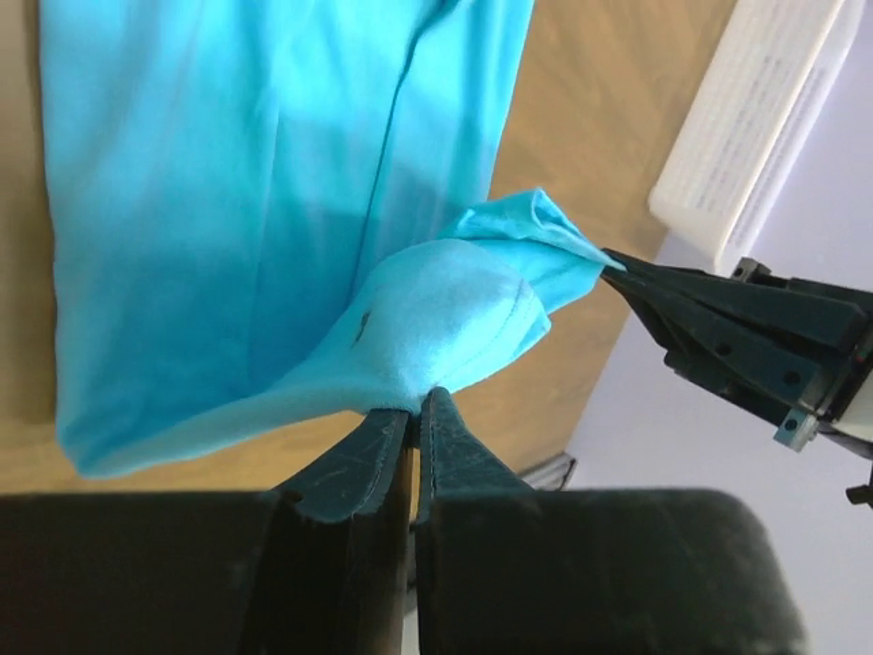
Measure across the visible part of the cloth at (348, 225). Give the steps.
Physical size ≈ 19.1 cm
Edge pixels: (56, 238), (561, 216)
Apparent size = √((561 − 56)² + (238 − 216)²) = 505 px
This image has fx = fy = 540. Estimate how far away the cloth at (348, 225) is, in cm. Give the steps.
Distance from the camera = focal length × physical size ÷ apparent size = 540 × 19.1 ÷ 505 = 20.4 cm
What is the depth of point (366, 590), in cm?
6.1
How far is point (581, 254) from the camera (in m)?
0.259
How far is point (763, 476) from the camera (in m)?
0.756
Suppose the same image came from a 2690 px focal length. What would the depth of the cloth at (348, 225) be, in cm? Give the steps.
Distance from the camera = focal length × physical size ÷ apparent size = 2690 × 19.1 ÷ 505 = 101.7 cm
